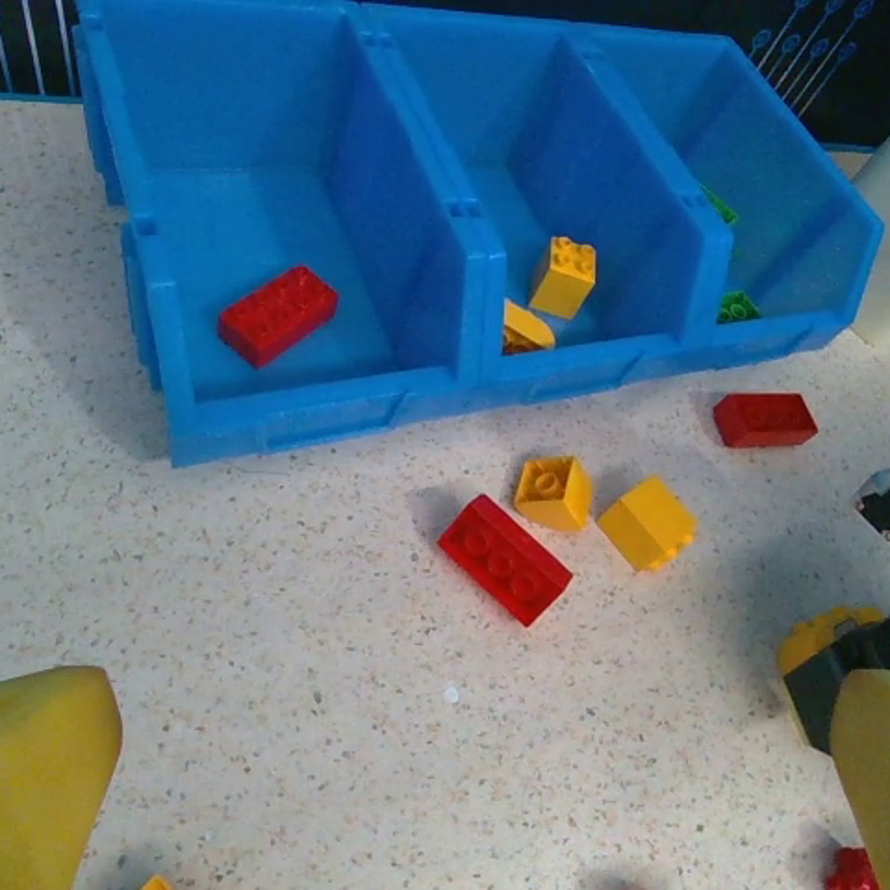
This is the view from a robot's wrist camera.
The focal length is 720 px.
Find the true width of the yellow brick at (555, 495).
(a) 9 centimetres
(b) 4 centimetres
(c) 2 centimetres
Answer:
(b) 4 centimetres
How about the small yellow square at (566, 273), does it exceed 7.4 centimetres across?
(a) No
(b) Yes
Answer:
(a) No
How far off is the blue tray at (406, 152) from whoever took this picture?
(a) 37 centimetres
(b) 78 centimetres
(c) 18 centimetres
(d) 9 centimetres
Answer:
(a) 37 centimetres
